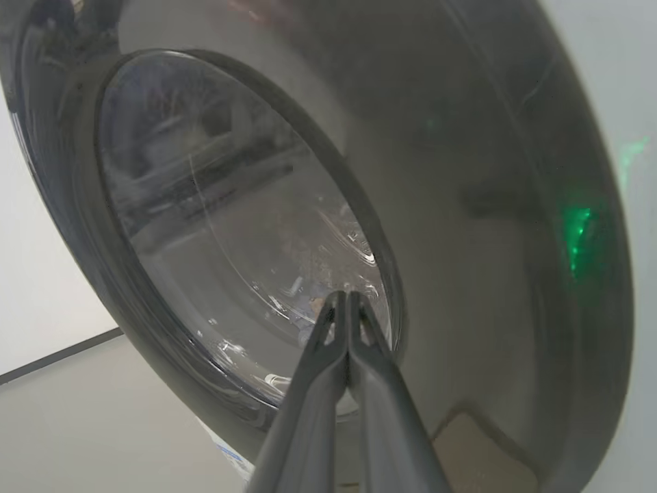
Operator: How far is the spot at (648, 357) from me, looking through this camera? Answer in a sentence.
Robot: It's roughly 110 millimetres from the lens.
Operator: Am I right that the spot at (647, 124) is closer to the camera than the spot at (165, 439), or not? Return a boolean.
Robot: true
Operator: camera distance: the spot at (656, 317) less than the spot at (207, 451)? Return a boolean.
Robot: true
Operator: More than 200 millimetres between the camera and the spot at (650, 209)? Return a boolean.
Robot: false
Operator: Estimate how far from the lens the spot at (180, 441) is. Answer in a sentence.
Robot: I'd estimate 750 millimetres.
